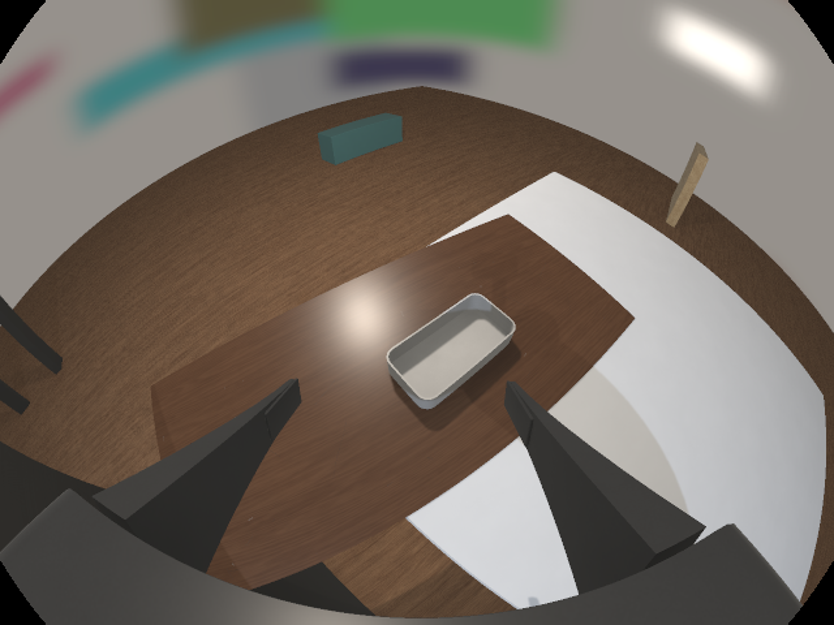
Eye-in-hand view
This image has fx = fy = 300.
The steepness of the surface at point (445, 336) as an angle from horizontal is 1 deg.
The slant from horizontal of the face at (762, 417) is 0 deg.
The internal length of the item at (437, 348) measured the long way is 13.6 centimetres.
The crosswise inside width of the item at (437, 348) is 6.6 centimetres.
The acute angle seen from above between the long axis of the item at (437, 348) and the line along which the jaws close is 40 deg.
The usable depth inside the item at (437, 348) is 2.5 centimetres.
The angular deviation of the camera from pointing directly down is 38 deg.
